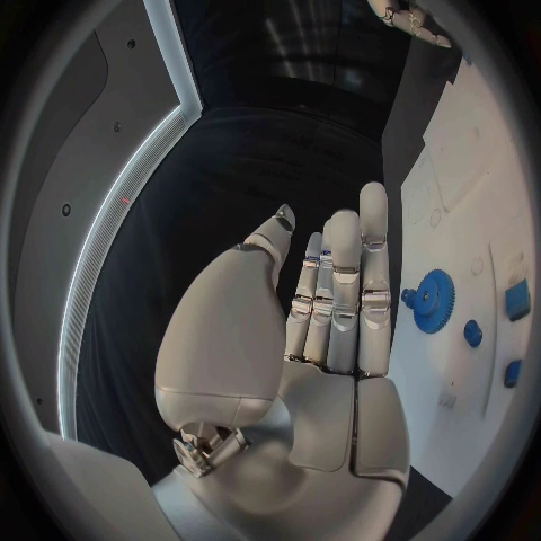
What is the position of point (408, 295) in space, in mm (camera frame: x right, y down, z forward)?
(189, 28, 162)

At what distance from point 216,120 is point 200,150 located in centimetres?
37.4

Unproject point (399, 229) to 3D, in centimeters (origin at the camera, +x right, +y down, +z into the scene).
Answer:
(26.0, -6.8, 24.7)

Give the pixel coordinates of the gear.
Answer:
(431, 302)

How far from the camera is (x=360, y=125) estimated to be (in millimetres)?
799

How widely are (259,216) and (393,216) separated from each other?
525 millimetres

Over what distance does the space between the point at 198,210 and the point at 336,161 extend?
77.5 centimetres

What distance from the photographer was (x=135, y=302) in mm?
632

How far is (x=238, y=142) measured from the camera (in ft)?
2.87

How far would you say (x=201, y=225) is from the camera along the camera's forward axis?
0.71 meters

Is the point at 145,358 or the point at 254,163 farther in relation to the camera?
the point at 254,163

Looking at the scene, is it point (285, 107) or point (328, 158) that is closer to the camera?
point (328, 158)

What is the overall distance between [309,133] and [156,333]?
1.24m

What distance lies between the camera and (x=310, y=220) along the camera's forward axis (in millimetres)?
632

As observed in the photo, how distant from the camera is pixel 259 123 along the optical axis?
3.007ft

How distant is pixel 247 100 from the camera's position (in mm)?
993

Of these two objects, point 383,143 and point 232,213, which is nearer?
point 383,143

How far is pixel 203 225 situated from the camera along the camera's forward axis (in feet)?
2.31
